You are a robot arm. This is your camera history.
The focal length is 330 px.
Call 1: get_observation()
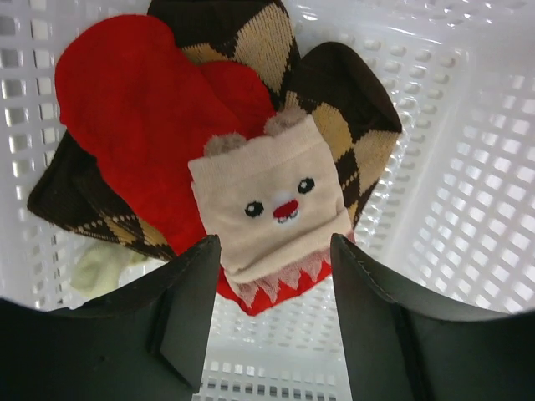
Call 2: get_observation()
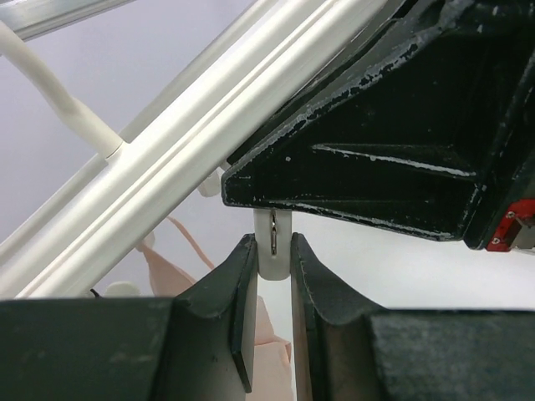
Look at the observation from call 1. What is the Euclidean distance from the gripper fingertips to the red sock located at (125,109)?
92 millimetres.
